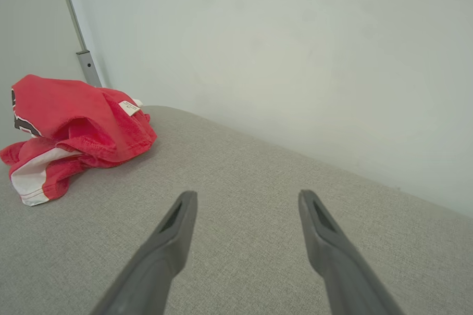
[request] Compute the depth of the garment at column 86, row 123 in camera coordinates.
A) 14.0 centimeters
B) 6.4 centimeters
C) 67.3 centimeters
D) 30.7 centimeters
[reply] D
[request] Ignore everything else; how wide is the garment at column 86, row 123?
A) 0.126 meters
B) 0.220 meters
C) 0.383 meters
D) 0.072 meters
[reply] A
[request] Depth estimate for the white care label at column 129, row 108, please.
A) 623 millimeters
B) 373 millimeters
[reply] B
